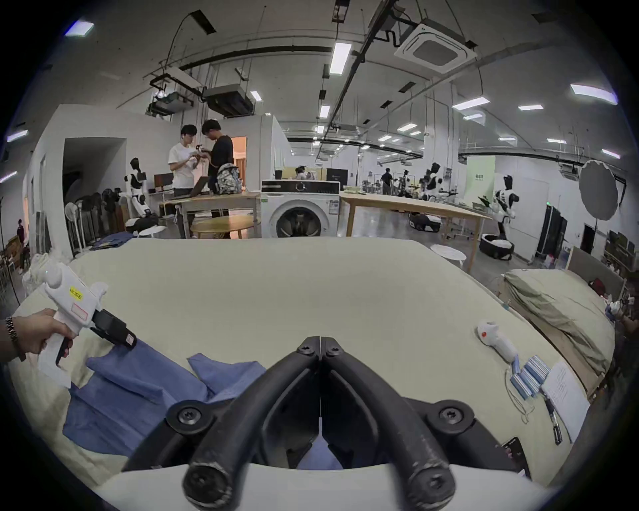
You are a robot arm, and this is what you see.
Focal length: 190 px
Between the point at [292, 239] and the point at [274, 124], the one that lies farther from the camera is the point at [274, 124].
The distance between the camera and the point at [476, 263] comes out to 2.3 m.
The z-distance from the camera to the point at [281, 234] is 1.5 m.
